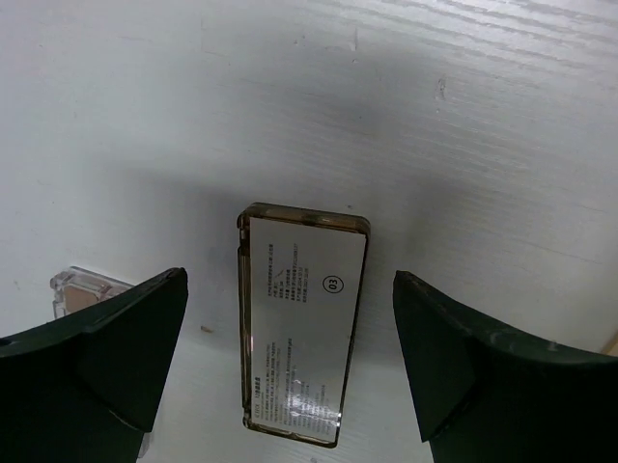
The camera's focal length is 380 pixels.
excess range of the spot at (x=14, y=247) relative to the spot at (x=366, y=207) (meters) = 0.051
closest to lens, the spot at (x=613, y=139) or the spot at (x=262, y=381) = spot at (x=613, y=139)
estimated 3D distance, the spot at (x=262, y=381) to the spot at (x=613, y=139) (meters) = 0.172
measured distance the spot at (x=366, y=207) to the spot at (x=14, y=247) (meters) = 0.185
